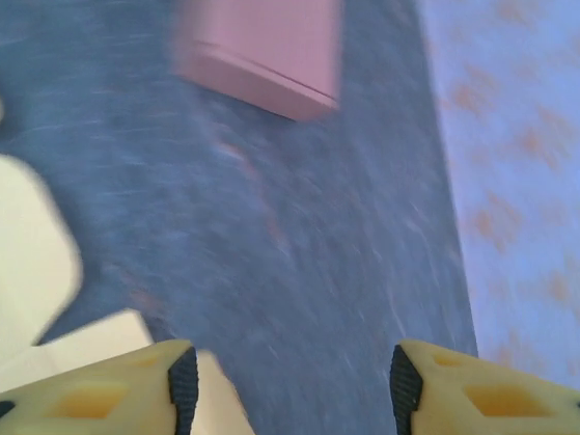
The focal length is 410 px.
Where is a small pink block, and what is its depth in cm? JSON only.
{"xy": [260, 22], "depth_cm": 26.2}
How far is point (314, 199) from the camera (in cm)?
32.1
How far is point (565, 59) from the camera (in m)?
0.372
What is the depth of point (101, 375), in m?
0.072
